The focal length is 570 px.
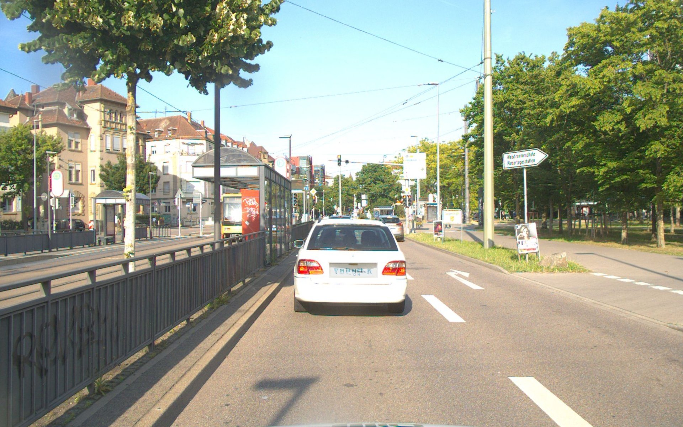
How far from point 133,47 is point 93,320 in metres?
3.15

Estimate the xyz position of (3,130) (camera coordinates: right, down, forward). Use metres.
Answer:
(-36.56, -8.03, 61.06)

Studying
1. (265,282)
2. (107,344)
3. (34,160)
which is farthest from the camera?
(34,160)

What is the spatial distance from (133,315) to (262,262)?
889cm

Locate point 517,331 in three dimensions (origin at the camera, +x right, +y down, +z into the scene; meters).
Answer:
(2.34, 1.59, 7.90)

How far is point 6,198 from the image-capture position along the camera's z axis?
5424 centimetres

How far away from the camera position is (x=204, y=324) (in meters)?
7.44

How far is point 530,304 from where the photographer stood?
1040 cm

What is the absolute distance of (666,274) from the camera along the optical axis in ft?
45.8

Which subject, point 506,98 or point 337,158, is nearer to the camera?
point 506,98

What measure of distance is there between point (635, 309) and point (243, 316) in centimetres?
655

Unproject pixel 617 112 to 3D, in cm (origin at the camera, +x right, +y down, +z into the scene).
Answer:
(1038, -358, 2206)

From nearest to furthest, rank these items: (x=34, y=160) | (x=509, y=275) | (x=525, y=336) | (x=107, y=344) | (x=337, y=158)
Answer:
(x=107, y=344) < (x=525, y=336) < (x=509, y=275) < (x=337, y=158) < (x=34, y=160)

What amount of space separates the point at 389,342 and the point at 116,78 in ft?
14.4

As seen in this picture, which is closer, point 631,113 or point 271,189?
point 271,189

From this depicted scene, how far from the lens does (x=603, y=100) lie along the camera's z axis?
2239cm

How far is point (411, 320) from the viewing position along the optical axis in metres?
8.74

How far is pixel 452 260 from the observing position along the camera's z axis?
21.2 m

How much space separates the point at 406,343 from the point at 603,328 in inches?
114

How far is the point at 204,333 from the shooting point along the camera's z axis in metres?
6.84

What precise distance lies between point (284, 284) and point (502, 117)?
31145 millimetres

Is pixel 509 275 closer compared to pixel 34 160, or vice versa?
pixel 509 275

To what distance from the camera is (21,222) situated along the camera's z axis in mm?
62102
